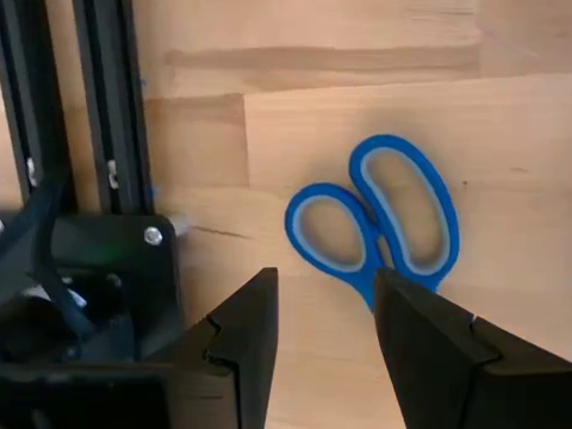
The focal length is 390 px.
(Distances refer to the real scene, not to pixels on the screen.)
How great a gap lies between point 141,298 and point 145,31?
5.43 inches

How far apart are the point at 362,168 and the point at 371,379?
0.113m

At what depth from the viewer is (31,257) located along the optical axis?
0.195 meters

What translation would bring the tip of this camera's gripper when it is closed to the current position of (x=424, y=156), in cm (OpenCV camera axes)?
(5.1, -4.5, 5.9)

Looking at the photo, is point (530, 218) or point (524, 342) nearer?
point (524, 342)

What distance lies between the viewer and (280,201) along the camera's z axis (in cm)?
19.6

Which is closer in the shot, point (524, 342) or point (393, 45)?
point (524, 342)

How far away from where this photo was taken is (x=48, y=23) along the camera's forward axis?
20.3cm

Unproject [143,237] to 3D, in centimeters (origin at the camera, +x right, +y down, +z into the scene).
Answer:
(-7.3, 1.2, 19.5)

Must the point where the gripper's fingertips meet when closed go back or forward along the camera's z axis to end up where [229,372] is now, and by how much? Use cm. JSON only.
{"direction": "back", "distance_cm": 5.1}

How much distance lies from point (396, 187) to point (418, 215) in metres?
0.017

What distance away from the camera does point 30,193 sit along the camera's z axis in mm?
206

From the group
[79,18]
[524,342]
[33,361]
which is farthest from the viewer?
[79,18]

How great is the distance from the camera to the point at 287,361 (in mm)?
215

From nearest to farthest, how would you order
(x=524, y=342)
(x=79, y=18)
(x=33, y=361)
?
(x=524, y=342), (x=33, y=361), (x=79, y=18)

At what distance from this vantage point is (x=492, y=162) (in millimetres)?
168

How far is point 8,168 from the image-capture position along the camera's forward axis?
0.772 feet

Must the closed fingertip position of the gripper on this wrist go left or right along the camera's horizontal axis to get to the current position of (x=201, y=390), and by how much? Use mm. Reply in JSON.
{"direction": "left", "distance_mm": 19}

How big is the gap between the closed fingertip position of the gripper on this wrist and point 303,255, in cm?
8.2

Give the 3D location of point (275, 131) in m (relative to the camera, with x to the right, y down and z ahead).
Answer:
(-0.005, -0.040, 0.189)

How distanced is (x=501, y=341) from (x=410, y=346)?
19 mm

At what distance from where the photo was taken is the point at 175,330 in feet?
0.662

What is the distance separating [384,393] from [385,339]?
13.4cm

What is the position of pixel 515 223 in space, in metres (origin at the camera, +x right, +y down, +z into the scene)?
(0.101, 0.004, 0.171)

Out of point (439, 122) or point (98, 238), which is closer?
point (439, 122)

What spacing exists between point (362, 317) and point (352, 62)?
0.124 meters

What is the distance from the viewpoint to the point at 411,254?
0.607 feet
